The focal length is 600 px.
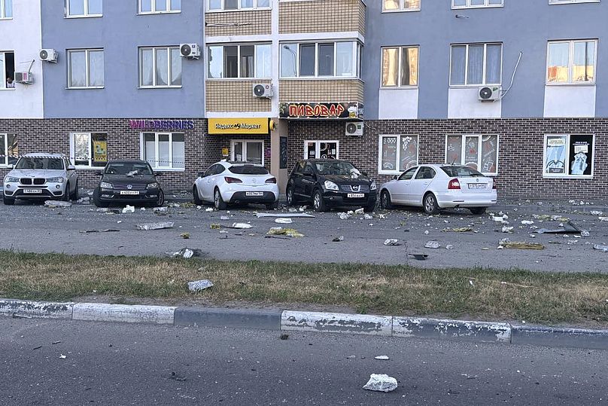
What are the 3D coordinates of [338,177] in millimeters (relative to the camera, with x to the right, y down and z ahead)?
(955, -714, 16672)

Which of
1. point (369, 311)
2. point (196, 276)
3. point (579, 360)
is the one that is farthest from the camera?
point (196, 276)

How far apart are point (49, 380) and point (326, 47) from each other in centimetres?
1898

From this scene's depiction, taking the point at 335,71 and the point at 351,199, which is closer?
the point at 351,199

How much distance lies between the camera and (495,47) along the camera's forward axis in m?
21.4

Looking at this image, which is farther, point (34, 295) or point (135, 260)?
point (135, 260)

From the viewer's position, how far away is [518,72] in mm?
21062

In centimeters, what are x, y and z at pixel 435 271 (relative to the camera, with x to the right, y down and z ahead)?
(172, 90, 784)

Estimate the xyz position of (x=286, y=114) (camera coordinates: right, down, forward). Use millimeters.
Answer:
(-654, -3285, 22109)

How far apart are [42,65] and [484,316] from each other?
22.9 meters

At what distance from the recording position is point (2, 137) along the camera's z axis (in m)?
25.2

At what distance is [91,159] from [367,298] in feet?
67.5

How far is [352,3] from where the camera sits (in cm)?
2122

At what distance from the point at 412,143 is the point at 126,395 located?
63.6 feet

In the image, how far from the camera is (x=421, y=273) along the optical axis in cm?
767

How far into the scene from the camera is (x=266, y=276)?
24.4ft

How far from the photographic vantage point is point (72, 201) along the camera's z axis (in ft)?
62.3

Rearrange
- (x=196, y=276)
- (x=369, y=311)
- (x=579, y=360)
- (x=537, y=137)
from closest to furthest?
(x=579, y=360)
(x=369, y=311)
(x=196, y=276)
(x=537, y=137)

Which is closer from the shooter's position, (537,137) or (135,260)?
(135,260)

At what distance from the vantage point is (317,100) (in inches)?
861

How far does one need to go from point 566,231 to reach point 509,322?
7.70m

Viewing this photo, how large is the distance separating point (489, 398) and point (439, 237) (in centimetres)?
750

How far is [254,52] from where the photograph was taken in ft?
74.0
